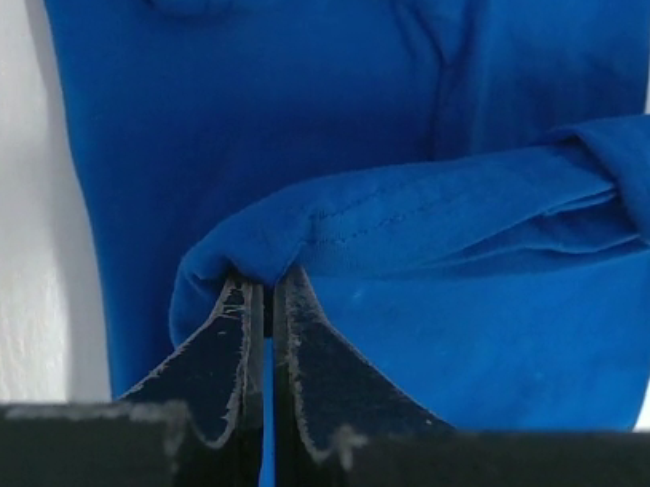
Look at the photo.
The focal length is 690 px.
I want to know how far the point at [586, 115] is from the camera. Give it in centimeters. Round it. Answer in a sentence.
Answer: It's about 27 cm away.
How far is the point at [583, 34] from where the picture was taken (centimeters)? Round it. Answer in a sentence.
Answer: It's 26 cm away.
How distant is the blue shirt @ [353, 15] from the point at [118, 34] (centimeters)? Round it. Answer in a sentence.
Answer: It comes to 7 cm.
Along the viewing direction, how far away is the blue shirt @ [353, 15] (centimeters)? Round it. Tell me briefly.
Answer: Depth: 20 cm.
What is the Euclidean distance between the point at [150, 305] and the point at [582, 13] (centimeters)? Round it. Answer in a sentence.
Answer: I'd say 19 cm.
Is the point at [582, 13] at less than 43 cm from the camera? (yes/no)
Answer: yes
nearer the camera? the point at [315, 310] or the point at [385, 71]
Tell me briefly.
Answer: The point at [315, 310], it seems.
